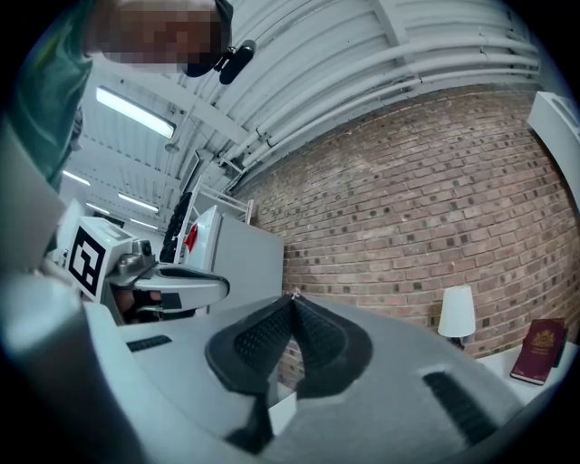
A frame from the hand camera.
Prompt: Please report the distance between the lens and the spot at (368, 204). Measure in centimetres. Round it. Leave out the unit.
Response: 75

Prompt: Please report the distance between the lens and the spot at (264, 246). Measure in centimetres. Round it. Leave out the unit.
Response: 84

Prompt: Please report the distance between the lens and the spot at (401, 252). Measure in centimetres. Round it. Leave out the unit.
Response: 57

